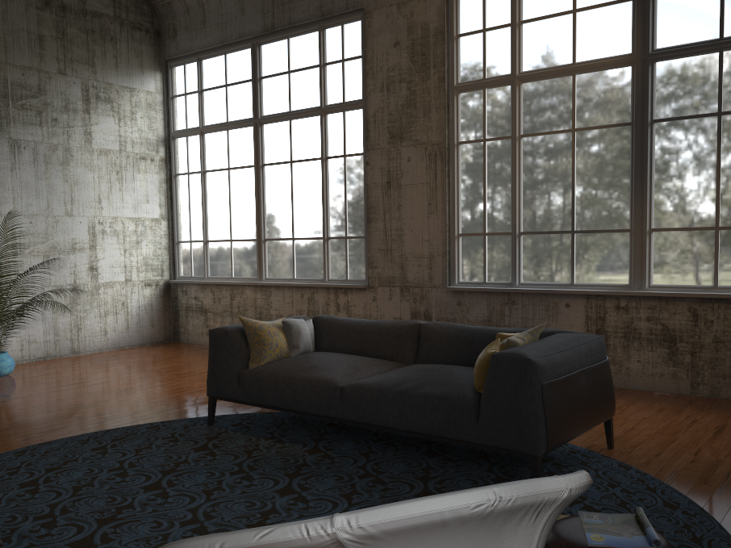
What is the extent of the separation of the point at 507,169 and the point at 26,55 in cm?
638

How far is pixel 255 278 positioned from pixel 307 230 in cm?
120

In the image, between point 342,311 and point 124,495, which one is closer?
point 124,495

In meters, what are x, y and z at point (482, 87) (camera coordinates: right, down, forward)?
(1.29, -2.05, 7.98)

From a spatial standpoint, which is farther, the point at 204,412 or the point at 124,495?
the point at 204,412

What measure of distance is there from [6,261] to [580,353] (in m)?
6.81

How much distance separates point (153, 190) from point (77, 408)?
510cm

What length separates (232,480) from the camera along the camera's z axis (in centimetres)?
446

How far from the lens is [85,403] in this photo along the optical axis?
6.82 meters

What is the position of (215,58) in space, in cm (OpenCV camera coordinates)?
(-219, -313, 1050)

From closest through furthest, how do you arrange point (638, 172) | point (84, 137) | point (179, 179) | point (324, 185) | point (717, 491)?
1. point (717, 491)
2. point (638, 172)
3. point (324, 185)
4. point (84, 137)
5. point (179, 179)

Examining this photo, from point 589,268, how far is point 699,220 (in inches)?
44.2

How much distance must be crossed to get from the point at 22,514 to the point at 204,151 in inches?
296

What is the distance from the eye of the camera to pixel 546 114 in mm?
7563

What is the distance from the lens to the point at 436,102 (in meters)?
8.27

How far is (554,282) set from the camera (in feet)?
24.9

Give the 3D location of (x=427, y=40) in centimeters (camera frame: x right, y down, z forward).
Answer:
(71, -267, 830)

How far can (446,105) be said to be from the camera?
8.19 metres

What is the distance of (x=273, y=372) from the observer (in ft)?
17.9

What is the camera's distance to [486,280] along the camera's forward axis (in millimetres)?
8049

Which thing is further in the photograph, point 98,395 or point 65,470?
point 98,395

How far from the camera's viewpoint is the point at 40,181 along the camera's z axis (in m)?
9.52

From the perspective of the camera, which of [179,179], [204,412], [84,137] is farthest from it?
[179,179]
